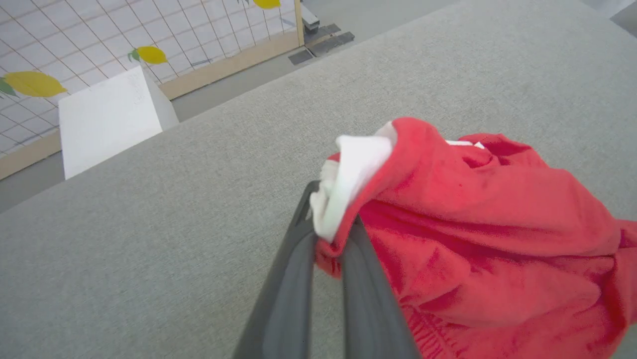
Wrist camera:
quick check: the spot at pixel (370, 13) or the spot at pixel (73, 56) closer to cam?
That's the spot at pixel (73, 56).

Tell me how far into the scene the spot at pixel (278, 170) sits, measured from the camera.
It's 24.2 cm away.

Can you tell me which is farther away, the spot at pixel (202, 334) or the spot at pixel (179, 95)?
The spot at pixel (179, 95) is further.

